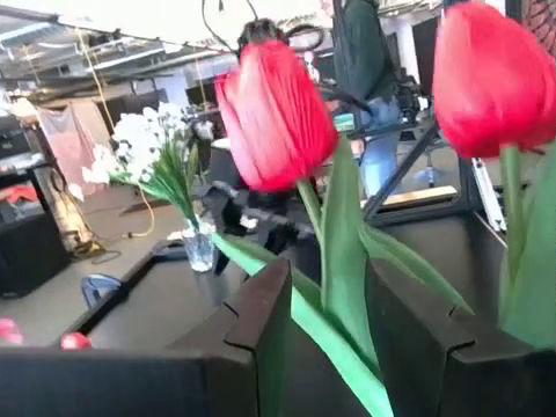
Depth of the spot at pixel column 63, row 44 from the viewer?
[A] 1.09 meters
[B] 4.64 meters
[C] 1.77 meters
[D] 2.86 meters
=> B
If you measured straight from the spot at pixel column 138, row 217 to the spot at pixel column 499, row 396 with a ruler, what would you get?
[A] 2.44 meters
[B] 5.16 meters
=> B
Please identify which of the spot at pixel column 17, row 301 and the spot at pixel column 0, row 66 is nearest the camera.
[A] the spot at pixel column 0, row 66
[B] the spot at pixel column 17, row 301
=> B
I want the one farther from the camera, the spot at pixel column 234, row 126 or the spot at pixel column 138, row 217.
[A] the spot at pixel column 138, row 217
[B] the spot at pixel column 234, row 126
=> A
Say how much deeper the spot at pixel column 14, row 60 sits than the spot at pixel column 499, row 396.
[A] 4.52 meters
[B] 7.50 meters
=> A
how far the spot at pixel column 0, row 66 from the spot at pixel column 14, row 60
[A] 0.08 meters
[B] 0.17 meters
=> B
How long would a straight line from the spot at pixel column 234, row 126 to the spot at pixel column 63, row 44 be?
[A] 23.35 meters
[B] 5.55 meters
[C] 11.39 meters
=> B
